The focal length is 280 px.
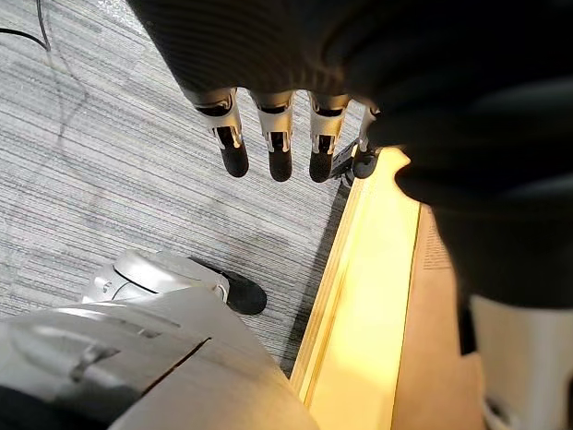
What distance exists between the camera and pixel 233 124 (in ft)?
0.42

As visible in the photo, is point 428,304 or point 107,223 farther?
point 107,223

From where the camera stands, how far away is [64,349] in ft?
0.25

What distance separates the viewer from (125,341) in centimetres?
9.3

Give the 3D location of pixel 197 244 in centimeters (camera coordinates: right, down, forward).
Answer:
(-17.9, 6.1, 56.8)

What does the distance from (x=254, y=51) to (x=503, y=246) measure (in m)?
0.07

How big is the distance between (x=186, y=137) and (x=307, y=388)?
0.51 metres

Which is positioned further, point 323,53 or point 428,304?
point 428,304

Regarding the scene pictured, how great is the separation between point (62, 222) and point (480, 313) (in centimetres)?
63.4

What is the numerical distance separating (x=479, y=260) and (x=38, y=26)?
800 mm

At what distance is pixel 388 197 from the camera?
0.48 metres

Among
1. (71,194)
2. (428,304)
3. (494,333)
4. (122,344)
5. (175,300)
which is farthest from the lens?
(71,194)

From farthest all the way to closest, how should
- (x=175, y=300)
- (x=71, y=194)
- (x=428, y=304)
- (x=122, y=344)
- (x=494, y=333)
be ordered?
1. (x=71, y=194)
2. (x=428, y=304)
3. (x=175, y=300)
4. (x=122, y=344)
5. (x=494, y=333)

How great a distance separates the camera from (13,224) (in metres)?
0.49

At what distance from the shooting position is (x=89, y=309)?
11.2 cm

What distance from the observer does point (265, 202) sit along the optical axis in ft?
2.02

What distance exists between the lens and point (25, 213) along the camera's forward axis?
500 mm

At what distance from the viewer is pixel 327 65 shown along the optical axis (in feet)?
0.21

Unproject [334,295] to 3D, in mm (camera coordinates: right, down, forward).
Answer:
(73, 122, 413)

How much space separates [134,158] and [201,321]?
499 mm

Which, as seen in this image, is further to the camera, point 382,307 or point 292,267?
point 292,267

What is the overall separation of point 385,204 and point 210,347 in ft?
1.31

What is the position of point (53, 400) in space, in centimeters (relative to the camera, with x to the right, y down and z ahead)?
(-5.2, 4.1, 6.2)
